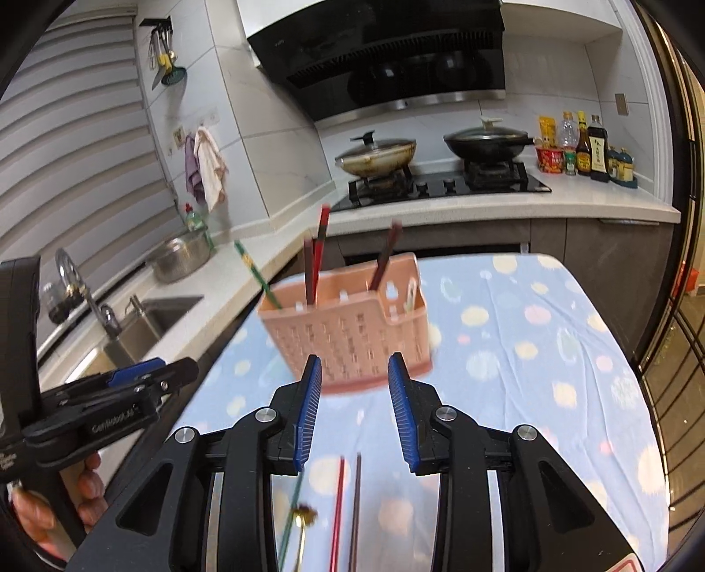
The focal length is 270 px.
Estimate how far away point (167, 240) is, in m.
0.93
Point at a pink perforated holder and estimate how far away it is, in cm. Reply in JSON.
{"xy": [353, 328], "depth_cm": 29.0}
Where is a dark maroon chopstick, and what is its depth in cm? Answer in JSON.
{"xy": [395, 231], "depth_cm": 23.6}
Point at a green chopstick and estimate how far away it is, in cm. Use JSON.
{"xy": [238, 245], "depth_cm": 31.7}
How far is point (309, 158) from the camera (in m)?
1.12
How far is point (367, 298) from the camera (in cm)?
26.9
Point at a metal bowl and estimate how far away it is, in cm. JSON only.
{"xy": [182, 255], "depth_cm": 76.9}
